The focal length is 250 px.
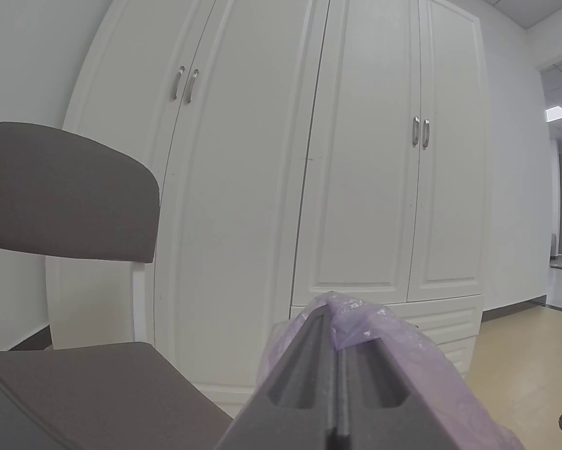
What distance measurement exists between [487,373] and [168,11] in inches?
79.49

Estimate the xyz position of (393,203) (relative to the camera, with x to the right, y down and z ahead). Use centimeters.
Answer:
(36.3, -6.5, 76.8)

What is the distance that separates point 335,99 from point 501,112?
1758 millimetres

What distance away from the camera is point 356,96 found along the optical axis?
0.728 metres

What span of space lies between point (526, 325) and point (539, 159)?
146.4 centimetres

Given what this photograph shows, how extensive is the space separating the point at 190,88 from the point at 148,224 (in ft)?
1.435

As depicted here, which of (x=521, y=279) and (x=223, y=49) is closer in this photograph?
(x=223, y=49)

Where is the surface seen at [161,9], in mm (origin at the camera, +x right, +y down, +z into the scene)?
(-449, -692, 647)

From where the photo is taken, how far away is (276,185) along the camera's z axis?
2.395 ft

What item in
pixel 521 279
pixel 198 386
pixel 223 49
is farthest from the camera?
pixel 521 279

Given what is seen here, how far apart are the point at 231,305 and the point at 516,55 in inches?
118.20

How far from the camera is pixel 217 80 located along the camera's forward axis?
68.8 cm

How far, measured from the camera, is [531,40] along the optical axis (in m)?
1.337

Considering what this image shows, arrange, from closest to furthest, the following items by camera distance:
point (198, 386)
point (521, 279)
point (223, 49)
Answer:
point (223, 49) < point (198, 386) < point (521, 279)

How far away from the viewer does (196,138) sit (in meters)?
0.699

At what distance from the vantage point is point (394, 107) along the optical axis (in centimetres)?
74.2

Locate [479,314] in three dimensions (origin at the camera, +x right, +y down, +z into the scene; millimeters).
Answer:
(791, 410, 831)

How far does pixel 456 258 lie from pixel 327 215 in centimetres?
53.8

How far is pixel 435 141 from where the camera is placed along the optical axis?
0.766 m

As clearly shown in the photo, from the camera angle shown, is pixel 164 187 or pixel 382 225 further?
pixel 382 225

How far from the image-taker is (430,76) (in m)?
0.745

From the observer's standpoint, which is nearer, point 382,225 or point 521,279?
point 382,225

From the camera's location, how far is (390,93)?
73.7 cm
